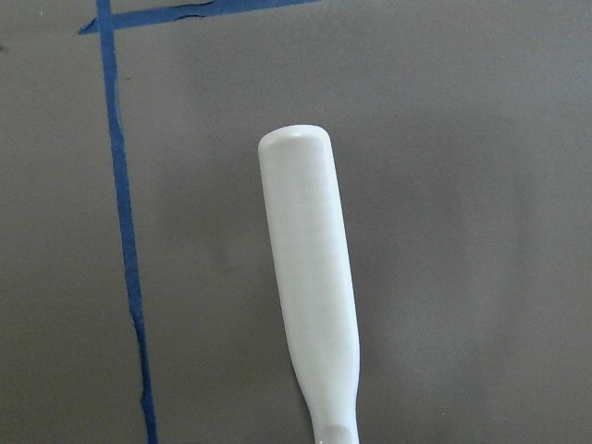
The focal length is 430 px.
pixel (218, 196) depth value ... 11.3 in
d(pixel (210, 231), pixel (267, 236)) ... 1.5 in
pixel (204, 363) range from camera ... 11.6 in
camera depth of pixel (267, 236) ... 11.2 in
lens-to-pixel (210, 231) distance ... 11.4 in
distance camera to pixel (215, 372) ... 11.6 in
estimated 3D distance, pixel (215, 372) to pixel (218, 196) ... 4.8 in
